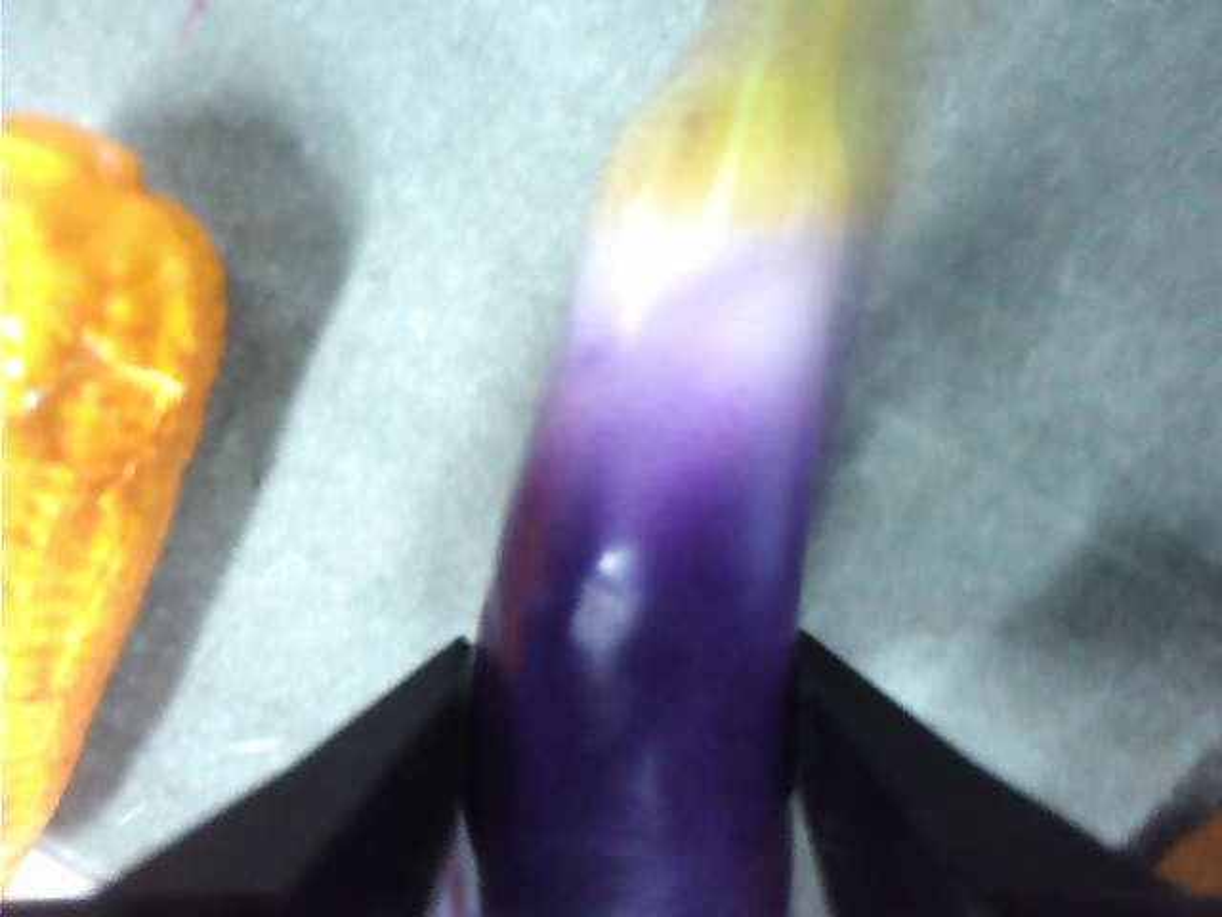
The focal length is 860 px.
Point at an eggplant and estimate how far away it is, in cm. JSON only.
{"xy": [650, 631], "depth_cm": 9.2}
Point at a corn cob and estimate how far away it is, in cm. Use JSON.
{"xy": [77, 442], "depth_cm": 10.8}
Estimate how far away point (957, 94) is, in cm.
11.3
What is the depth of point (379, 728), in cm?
9.3
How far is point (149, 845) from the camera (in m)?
0.16
